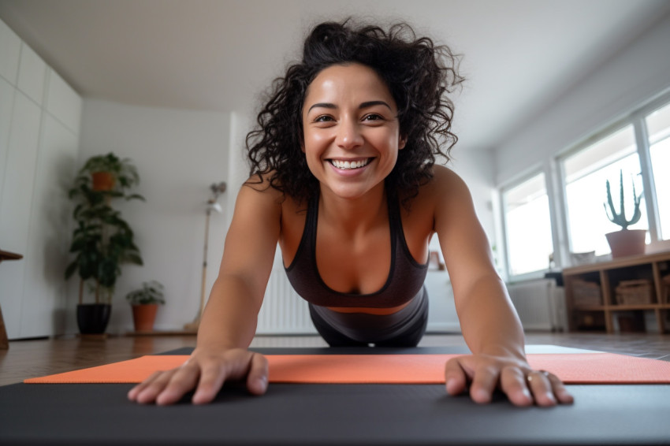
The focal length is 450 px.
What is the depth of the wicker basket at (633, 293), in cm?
365.8
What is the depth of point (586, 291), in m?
4.289
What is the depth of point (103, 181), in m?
4.418
